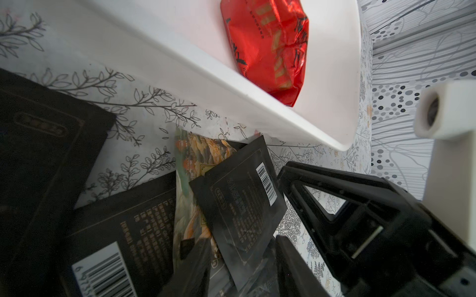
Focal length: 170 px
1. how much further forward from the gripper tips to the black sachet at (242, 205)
1.3 inches
